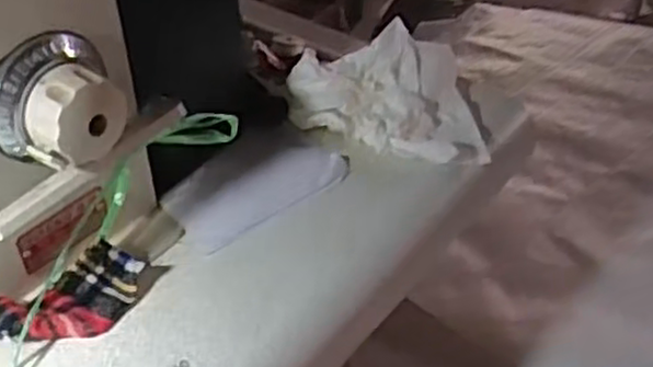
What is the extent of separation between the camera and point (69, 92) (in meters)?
0.356

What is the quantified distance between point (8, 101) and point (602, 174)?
0.542 metres

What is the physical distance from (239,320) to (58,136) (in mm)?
127

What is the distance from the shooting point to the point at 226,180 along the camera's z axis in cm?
48.5

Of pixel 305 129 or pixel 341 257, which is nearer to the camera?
pixel 341 257

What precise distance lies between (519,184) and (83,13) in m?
0.463

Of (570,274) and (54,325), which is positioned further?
(570,274)

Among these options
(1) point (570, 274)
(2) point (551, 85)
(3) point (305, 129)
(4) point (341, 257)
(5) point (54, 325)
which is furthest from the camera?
(2) point (551, 85)

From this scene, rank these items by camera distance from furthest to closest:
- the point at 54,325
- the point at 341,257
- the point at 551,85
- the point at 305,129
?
the point at 551,85 → the point at 305,129 → the point at 341,257 → the point at 54,325

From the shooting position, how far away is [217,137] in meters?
0.439

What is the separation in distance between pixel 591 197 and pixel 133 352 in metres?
0.467

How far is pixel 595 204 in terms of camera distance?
0.717m

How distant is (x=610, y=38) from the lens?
955 mm

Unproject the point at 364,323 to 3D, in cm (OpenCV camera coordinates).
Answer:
(2.0, 7.6, 43.9)

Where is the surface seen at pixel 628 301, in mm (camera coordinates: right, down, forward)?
(222, 87, 598)

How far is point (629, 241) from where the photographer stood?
678 millimetres

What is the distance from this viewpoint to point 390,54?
527mm

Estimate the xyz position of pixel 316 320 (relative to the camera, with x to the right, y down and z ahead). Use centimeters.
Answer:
(-0.5, 7.0, 41.5)

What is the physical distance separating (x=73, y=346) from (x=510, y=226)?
403 mm

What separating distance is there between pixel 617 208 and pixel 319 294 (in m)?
0.381

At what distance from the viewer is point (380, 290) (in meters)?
0.446

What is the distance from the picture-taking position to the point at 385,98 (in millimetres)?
519

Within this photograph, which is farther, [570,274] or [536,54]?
[536,54]
